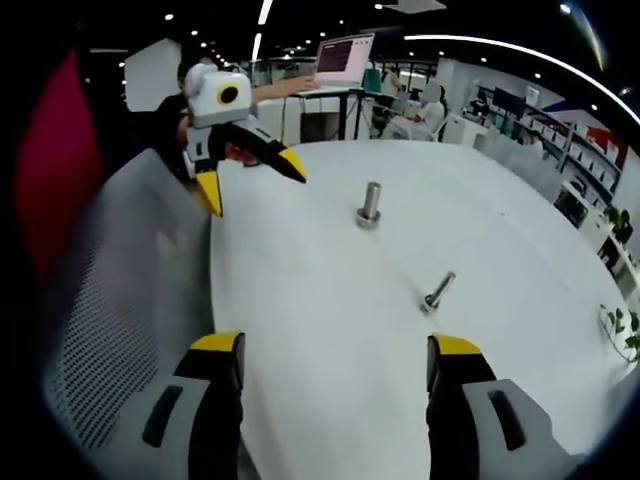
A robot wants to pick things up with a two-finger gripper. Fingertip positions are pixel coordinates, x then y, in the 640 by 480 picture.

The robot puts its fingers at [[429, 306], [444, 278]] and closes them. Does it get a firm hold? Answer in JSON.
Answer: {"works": true}

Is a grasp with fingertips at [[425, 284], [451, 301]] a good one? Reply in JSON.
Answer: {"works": true}

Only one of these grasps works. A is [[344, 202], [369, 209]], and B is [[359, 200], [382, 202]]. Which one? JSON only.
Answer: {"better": "B", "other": "slips"}

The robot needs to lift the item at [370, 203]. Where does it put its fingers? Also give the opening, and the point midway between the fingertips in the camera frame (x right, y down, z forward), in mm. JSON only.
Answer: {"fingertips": [[352, 201], [389, 205]], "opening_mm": 54, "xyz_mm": [63, -59, 295]}

